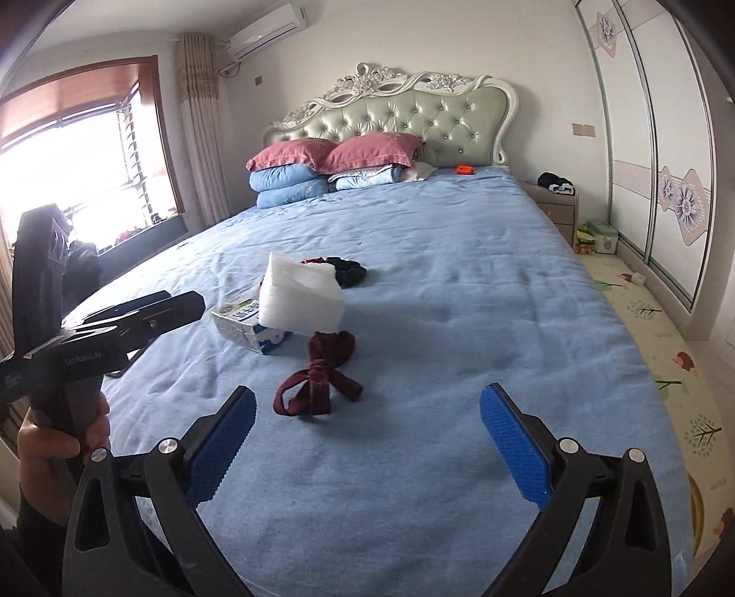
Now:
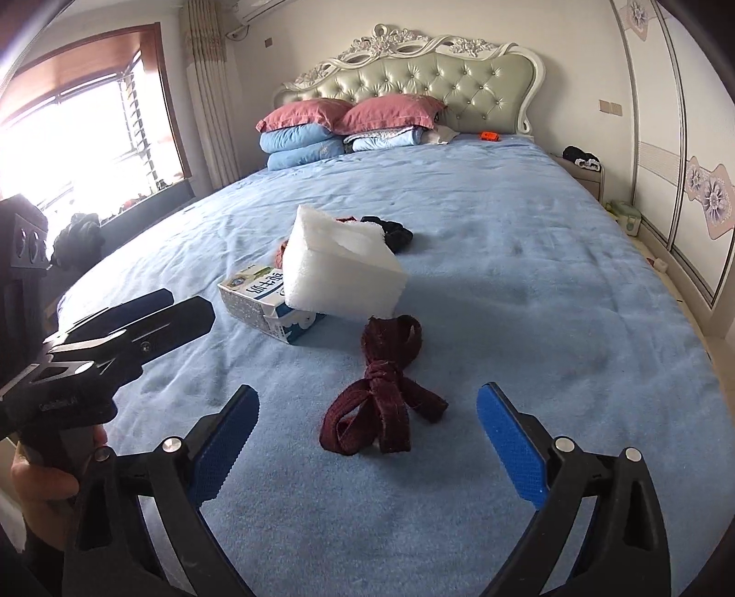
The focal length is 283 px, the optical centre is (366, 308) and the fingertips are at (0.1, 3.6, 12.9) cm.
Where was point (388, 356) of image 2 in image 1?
[324, 356]
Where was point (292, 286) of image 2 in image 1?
[262, 310]
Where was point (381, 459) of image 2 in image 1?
[312, 420]
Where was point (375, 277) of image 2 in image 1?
[323, 304]
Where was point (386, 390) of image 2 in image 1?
[318, 375]
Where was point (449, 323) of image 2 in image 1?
[379, 336]
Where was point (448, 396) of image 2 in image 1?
[366, 383]
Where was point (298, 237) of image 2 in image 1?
[268, 275]
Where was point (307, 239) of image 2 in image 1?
[272, 277]
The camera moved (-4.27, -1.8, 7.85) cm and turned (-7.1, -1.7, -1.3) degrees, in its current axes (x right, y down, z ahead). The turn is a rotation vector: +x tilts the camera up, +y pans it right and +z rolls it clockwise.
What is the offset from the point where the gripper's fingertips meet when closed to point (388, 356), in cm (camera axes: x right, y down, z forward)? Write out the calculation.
In image 1: (324, 356)
Lens distortion: small
Corrected for the turn = (324, 356) rotated by (7.1, 1.7, 1.3) degrees = (332, 320)
Shift in x = 332 - 388 = -56 px
Pixels from centre = 332 - 366 = -34 px
Depth = (focal length * move right - pixels from centre * move ahead) / shift = (283 * (-4.27) - (-34) * 7.85) / (-56) = (-1208.41 - (-266.9)) / (-56) = -941.51 / (-56) = 16.8 cm
Right of the camera = (x - centre x) * depth / focal length = (388 - 366) * 16.8 / 283 = 1.3 cm
Down from the camera = (y - centre y) * depth / focal length = (356 - 308) * 16.8 / 283 = 2.8 cm
Offset = (right, down, depth) - fingertips = (1.3, 2.8, 16.8) - (0.1, 3.6, 12.9) = (1.2, -0.8, 3.9) cm
Would closing now pinch that exact spot? no
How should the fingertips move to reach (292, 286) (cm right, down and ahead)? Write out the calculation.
In image 1: (262, 310)
Lens distortion: too large to triangulate
Estimated depth ~ 19.2 cm
Right of the camera = (x - centre x) * depth / focal length = (292 - 366) * 19.2 / 283 = -5.0 cm
Down from the camera = (y - centre y) * depth / focal length = (286 - 308) * 19.2 / 283 = -1.5 cm
Offset = (right, down, depth) - fingertips = (-5.0, -1.5, 19.2) - (0.1, 3.6, 12.9) = (-5.1, -5.1, 6.3) cm
Would closing now pinch that exact spot? no
